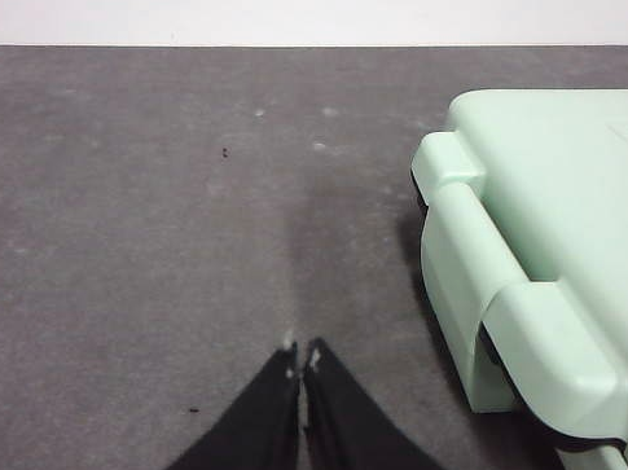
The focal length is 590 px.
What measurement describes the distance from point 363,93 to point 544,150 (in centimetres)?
31.0

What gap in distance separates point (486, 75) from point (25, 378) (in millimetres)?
524

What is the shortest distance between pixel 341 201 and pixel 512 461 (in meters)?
0.205

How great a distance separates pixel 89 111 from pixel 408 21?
15.02 inches

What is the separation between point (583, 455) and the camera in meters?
0.196

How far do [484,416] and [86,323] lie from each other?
0.193m

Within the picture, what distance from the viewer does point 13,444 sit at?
0.236 metres

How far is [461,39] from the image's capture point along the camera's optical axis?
0.705 m

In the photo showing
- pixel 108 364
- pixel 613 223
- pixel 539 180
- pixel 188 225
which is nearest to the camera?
pixel 613 223

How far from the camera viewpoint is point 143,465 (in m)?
0.231

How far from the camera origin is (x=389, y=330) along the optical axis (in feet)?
0.979

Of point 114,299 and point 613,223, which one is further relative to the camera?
point 114,299

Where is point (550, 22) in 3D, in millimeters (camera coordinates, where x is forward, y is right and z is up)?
(706, 283, 255)

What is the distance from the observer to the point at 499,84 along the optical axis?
0.597m

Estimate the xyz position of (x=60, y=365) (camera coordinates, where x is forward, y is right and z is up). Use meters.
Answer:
(0.270, -0.116, -0.060)

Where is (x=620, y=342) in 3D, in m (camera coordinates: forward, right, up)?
(0.179, 0.091, -0.032)

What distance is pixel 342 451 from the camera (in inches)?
3.13

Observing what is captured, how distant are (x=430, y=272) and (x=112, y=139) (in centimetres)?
29.6

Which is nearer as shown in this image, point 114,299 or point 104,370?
point 104,370

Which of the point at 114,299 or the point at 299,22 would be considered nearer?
the point at 114,299

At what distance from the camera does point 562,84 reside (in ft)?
1.978

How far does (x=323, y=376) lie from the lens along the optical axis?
102 mm

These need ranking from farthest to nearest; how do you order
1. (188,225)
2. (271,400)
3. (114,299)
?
1. (188,225)
2. (114,299)
3. (271,400)
